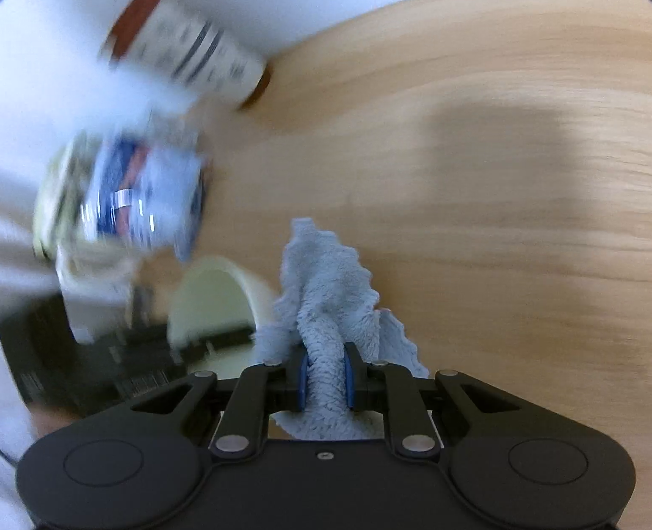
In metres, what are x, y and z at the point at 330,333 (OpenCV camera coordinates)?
(0.002, 0.027, 0.122)

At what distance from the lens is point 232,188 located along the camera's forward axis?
0.303 m

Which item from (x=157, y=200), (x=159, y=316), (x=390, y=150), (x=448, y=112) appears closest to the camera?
(x=448, y=112)

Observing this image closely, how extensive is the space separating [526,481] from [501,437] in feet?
0.045

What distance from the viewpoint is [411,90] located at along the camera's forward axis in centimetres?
18.5

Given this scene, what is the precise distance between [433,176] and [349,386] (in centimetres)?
13.0

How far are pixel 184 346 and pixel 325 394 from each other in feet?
0.466

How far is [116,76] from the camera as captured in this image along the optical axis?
0.322 m

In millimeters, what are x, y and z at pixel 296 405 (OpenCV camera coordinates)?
(-9, 42, 87)

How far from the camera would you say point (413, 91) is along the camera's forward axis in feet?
0.602

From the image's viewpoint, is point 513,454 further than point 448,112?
No

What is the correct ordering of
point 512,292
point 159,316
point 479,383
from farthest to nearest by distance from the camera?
point 159,316 → point 512,292 → point 479,383

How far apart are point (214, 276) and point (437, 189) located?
5.97 inches

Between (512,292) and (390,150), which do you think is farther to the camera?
(390,150)

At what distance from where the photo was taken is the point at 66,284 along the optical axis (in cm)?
35.2

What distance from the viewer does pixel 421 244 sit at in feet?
0.554

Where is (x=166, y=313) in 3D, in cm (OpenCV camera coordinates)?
(-21.2, 6.3, 36.9)

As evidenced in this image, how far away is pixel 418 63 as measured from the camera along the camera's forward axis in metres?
0.183

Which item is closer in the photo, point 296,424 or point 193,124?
point 296,424

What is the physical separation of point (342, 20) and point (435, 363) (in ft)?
1.042

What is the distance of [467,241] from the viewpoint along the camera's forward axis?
15.2 cm

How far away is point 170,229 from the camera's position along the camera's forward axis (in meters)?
0.323

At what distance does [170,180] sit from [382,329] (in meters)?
0.298
